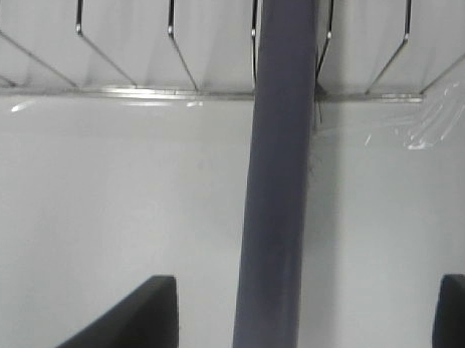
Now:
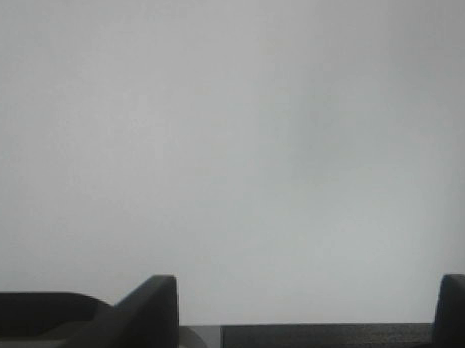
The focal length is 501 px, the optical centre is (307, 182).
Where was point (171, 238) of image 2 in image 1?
out of view
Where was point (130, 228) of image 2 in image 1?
out of view
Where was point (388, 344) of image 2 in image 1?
out of view
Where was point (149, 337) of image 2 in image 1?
on the gripper
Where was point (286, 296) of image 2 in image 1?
out of view
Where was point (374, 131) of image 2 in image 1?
out of view
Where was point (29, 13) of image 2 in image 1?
out of view
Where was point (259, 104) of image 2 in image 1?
out of view
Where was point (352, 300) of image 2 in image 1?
out of view
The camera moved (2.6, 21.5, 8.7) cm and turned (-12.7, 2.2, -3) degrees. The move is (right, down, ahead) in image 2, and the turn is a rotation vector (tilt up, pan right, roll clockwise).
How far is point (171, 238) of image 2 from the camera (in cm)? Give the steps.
In image 1: out of view, so can't triangulate
Depth ≈ 30.0 cm
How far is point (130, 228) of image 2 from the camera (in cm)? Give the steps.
In image 1: out of view, so can't triangulate
Depth ≈ 29.6 cm
